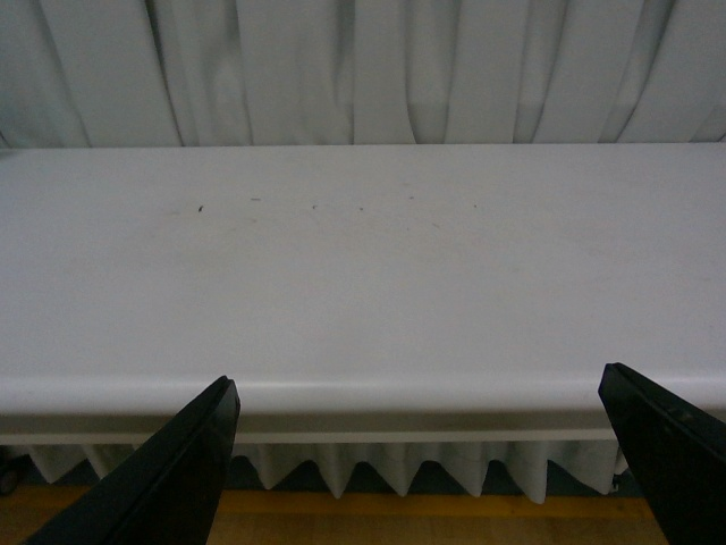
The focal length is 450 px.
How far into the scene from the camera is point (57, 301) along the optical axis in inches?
14.69

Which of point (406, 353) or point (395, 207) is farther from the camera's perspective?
point (395, 207)

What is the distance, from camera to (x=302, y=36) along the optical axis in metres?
0.556

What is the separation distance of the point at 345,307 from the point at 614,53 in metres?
0.498

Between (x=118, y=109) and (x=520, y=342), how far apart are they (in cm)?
61.0

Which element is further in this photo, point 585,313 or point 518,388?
point 585,313

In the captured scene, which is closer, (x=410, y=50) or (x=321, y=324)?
(x=321, y=324)

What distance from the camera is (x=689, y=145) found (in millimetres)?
665

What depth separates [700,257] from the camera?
16.43 inches

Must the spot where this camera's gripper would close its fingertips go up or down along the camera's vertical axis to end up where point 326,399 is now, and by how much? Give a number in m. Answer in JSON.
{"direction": "down", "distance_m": 0.054}

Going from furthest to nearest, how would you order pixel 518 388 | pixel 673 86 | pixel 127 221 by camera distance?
pixel 673 86, pixel 127 221, pixel 518 388

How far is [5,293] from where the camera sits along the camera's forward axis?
0.385 meters

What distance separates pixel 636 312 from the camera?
1.151ft

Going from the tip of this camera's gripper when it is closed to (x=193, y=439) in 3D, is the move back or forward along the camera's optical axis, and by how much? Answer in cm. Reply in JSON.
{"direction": "back", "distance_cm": 2.0}

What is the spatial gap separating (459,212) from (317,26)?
293 mm

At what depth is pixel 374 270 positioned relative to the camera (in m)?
0.405

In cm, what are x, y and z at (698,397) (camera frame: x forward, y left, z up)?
(28.7, -21.4, -7.7)

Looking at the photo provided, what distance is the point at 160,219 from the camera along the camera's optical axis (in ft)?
1.610

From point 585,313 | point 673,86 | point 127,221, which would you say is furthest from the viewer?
point 673,86

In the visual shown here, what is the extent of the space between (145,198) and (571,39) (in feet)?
1.830

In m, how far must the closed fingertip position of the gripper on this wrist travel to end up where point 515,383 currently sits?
0.215

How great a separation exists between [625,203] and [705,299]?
0.183m

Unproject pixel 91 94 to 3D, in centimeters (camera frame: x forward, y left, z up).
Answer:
(60.7, 36.9, 24.9)

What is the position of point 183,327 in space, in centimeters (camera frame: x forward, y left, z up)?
(34.4, 13.8, -3.8)

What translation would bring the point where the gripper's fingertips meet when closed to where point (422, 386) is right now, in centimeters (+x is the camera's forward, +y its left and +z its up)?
(18.8, -3.0, -4.7)

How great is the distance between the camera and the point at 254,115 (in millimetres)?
621

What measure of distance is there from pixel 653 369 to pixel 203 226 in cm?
42.1
